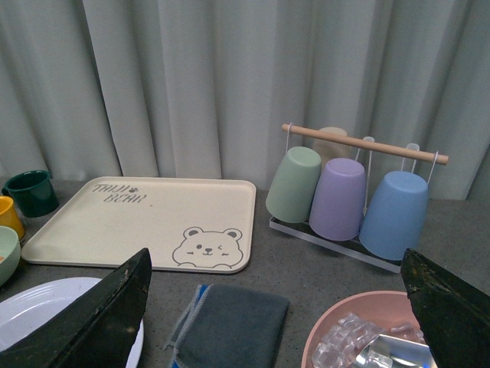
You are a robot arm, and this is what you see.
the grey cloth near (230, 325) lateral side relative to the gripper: left
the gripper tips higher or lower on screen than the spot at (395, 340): higher
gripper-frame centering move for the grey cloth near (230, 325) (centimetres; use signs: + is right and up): -2.6, -26.3
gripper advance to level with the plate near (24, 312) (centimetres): 18.7
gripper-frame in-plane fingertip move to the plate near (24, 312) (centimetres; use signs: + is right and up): -30.1, -27.4
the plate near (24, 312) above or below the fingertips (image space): below
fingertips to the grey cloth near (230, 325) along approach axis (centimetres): 16.2
